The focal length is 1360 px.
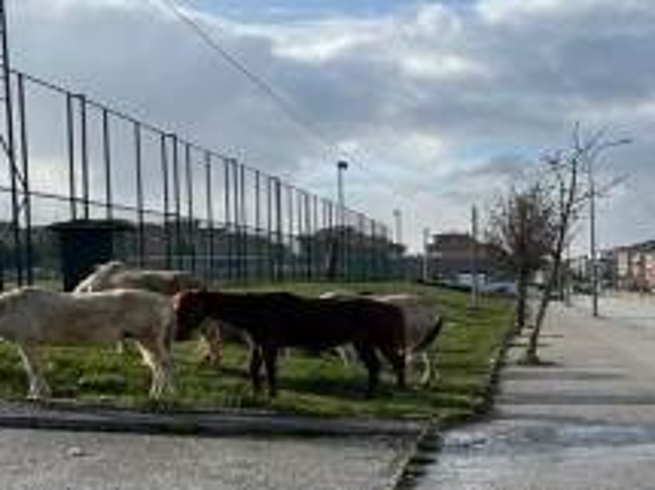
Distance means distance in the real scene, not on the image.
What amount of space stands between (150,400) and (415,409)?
10.1 feet

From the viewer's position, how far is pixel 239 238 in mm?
44570

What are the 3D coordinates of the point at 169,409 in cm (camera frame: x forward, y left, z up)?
(1438, 162, -171)

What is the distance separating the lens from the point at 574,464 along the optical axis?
11841 millimetres

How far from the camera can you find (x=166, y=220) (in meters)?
36.2

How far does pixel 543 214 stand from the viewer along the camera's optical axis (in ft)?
148

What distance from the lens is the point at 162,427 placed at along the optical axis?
13305 mm

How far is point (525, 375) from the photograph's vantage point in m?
23.1

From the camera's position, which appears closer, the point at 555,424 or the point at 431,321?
the point at 555,424

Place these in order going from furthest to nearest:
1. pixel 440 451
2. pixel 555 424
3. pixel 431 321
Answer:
pixel 431 321 → pixel 555 424 → pixel 440 451

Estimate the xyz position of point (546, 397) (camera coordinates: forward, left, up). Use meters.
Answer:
(18.89, -3.08, -2.14)

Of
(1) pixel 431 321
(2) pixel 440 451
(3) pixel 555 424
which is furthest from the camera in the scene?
(1) pixel 431 321

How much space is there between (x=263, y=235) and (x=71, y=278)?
83.4 feet

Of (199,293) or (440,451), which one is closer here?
(440,451)

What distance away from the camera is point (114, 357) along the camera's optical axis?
1880 cm

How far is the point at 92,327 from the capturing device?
15283 millimetres

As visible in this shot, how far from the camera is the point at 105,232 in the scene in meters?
25.1

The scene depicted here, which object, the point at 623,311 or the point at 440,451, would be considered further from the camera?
the point at 623,311

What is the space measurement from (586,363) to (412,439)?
14100mm

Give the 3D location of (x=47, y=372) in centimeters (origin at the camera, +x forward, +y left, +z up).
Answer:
(1633, 321, -150)

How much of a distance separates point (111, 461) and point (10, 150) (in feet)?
48.7

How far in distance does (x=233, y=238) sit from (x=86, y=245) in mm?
18980

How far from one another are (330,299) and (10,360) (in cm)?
394
